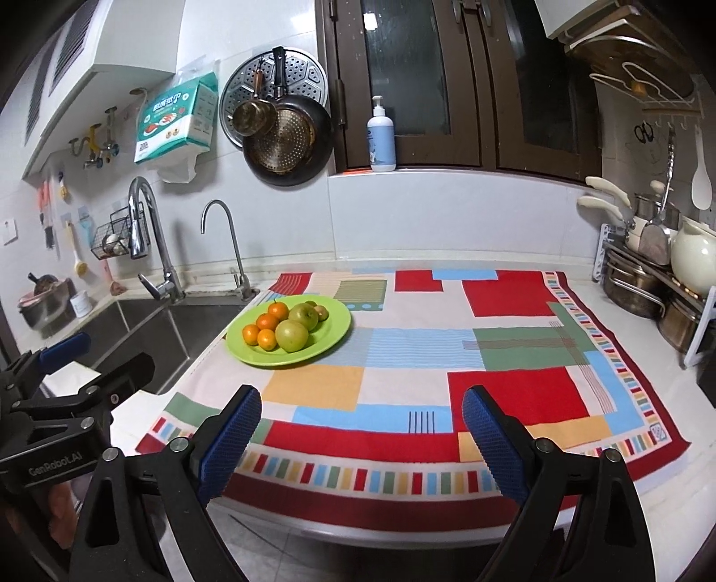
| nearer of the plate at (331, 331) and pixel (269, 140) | the plate at (331, 331) |
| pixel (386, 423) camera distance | 0.288 m |
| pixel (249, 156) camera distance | 0.540 m |
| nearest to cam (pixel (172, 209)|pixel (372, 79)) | pixel (372, 79) |
